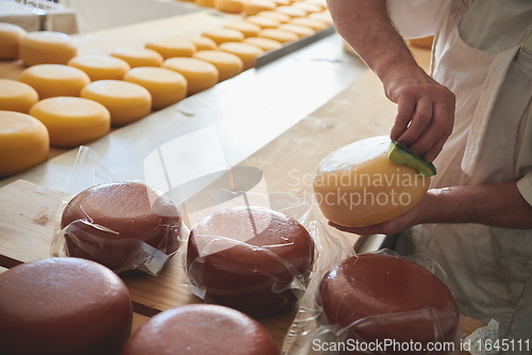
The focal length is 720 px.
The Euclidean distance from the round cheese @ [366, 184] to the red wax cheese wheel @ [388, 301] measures 8.5 inches.
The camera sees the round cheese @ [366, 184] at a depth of 43.4 inches.
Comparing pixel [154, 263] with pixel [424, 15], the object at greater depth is pixel [424, 15].
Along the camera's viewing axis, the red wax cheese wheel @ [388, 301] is 37.4 inches out.
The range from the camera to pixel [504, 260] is 57.7 inches.
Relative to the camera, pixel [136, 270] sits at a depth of 42.9 inches.
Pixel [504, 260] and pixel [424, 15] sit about 20.4 inches from each other.
